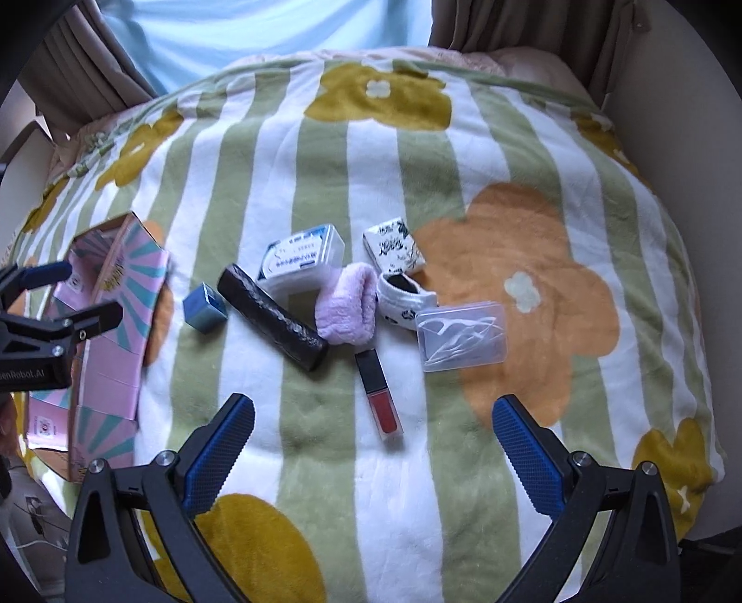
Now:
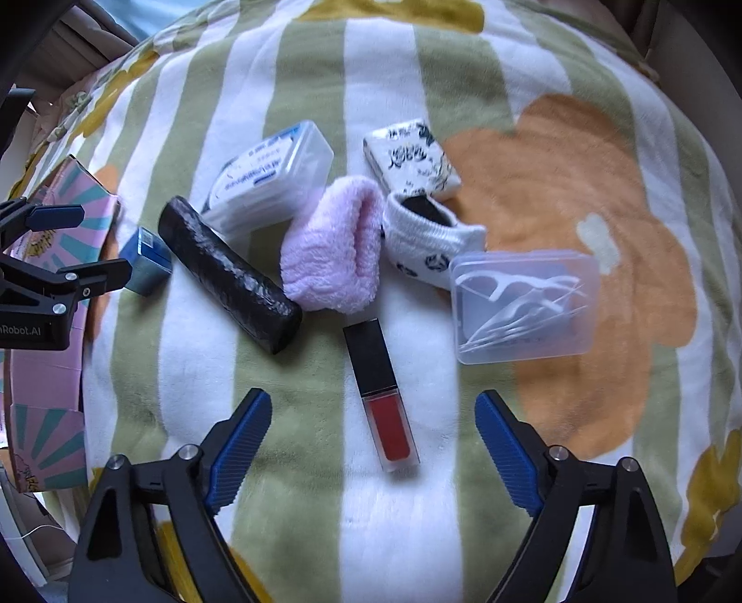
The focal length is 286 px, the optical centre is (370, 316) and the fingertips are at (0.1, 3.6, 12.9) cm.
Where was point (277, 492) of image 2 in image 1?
[309, 465]
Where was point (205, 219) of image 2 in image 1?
[259, 284]
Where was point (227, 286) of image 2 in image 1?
[279, 329]
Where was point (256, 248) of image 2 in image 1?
[294, 304]
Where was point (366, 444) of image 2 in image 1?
[370, 426]
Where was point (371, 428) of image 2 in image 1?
[373, 415]
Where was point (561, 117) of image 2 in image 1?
[501, 200]
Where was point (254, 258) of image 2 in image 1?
[293, 311]
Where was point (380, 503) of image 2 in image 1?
[380, 464]
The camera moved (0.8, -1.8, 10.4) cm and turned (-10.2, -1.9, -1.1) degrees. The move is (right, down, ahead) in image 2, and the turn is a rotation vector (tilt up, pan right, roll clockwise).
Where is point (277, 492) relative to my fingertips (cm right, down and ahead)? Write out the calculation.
Match in image 1: (309, 465)
Lens distortion: too large to triangulate
Depth by eye ~ 13.7 cm
Right of the camera ~ -5.5 cm
Down from the camera ~ 10.2 cm
From the fingertips = (right, down, depth) - fingertips = (-5.5, 10.2, 13.7) - (0.1, 3.6, 12.9) = (-5.6, 6.6, 0.8) cm
Between the fingers? no
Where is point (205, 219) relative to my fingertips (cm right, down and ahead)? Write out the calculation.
Match in image 1: (259, 284)
Lens distortion: too large to triangulate
Depth by eye ~ 14.4 cm
Right of the camera ~ -10.0 cm
Down from the camera ~ -5.8 cm
From the fingertips = (right, down, depth) - fingertips = (-10.0, -5.8, 14.4) - (0.1, 3.6, 12.9) = (-10.1, -9.4, 1.5) cm
Between the fingers? no
